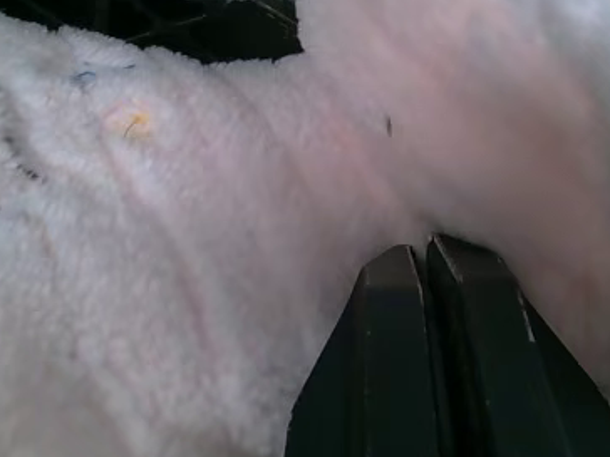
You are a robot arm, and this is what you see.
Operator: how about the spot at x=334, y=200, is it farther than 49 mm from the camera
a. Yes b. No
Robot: a.
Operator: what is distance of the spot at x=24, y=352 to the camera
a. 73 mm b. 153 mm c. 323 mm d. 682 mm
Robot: a.
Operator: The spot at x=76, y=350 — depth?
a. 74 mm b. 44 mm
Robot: a.
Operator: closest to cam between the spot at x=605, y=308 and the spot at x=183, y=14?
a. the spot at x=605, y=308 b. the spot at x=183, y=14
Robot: a.
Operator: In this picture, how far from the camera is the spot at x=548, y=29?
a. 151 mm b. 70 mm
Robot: b.
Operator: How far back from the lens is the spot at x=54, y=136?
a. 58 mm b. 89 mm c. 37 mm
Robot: b.
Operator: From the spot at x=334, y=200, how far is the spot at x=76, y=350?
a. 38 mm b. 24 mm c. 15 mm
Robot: a.
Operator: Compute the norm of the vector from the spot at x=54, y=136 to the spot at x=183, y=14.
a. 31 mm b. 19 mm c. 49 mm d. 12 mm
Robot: a.
